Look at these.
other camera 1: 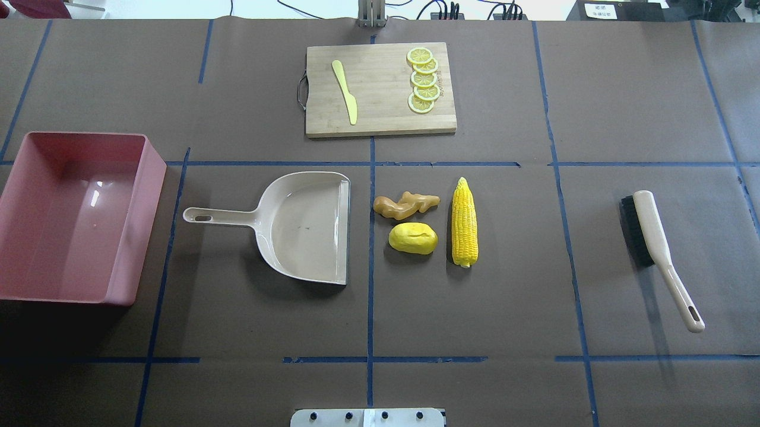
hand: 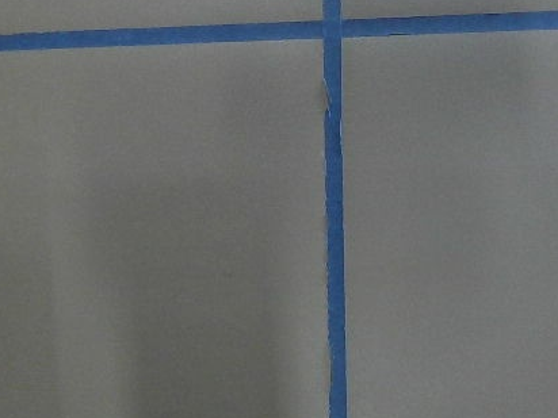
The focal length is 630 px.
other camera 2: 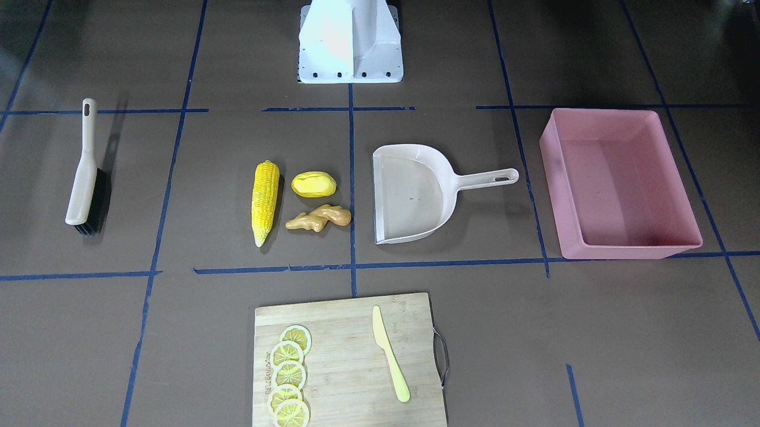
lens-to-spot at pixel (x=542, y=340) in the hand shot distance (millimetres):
341
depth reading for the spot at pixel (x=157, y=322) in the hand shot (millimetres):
370
